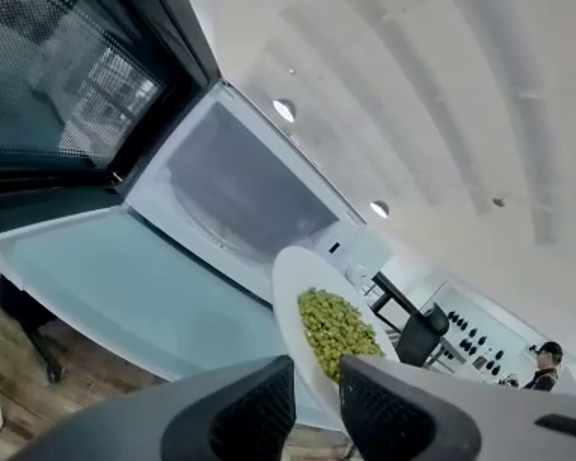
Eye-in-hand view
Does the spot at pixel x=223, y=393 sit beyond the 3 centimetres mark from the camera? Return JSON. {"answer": true}
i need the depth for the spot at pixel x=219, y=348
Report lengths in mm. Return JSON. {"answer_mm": 260}
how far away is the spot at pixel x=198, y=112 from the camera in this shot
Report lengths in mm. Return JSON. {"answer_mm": 311}
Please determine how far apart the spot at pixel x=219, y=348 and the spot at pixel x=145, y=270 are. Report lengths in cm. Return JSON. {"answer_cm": 14.0}
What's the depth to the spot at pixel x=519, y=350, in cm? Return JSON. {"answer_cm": 276.6}
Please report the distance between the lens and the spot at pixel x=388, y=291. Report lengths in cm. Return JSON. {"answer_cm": 146.2}
